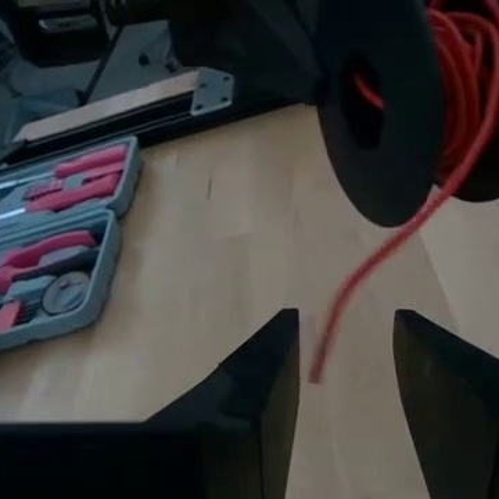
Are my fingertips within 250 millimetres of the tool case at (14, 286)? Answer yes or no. No.
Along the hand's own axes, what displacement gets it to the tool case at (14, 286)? 263 millimetres to the left, 102 millimetres down, 252 millimetres forward.
